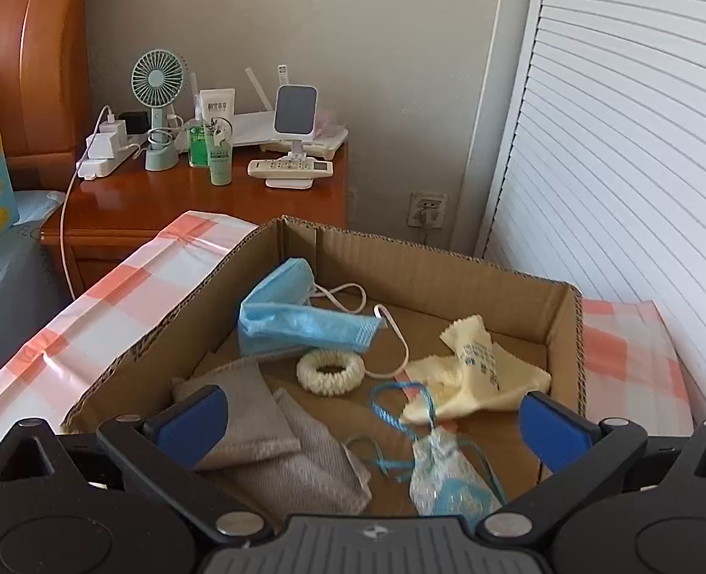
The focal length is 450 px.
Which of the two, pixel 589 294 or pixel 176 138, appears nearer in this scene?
pixel 589 294

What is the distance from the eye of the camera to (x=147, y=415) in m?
0.26

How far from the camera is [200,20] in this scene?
29.91 inches

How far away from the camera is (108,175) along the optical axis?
2.354 feet

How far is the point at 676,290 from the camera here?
390mm

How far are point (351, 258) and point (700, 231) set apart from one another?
1.137 feet

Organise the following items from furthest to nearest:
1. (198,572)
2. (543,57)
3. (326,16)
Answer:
1. (326,16)
2. (543,57)
3. (198,572)

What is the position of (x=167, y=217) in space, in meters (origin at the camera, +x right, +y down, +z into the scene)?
(-0.268, -0.099, 0.613)

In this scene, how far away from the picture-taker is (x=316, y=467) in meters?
0.24

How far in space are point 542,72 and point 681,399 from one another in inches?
24.91

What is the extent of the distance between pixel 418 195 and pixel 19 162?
868mm

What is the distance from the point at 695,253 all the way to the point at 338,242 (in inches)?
13.92

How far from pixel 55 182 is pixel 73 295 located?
0.845 ft

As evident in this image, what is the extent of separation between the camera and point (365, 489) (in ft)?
0.76

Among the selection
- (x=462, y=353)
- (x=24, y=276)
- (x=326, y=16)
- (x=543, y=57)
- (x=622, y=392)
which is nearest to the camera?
(x=462, y=353)

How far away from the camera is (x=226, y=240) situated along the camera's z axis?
46.9cm

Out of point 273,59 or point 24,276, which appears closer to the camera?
point 24,276

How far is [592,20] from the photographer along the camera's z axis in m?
0.52

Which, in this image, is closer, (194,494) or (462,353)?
(194,494)

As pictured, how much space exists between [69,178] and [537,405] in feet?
2.82

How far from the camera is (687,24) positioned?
32.7cm

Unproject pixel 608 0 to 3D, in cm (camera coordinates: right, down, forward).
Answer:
(35.5, -40.8, 47.3)

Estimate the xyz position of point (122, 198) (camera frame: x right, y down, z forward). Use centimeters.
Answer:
(-37.0, -14.0, 65.5)
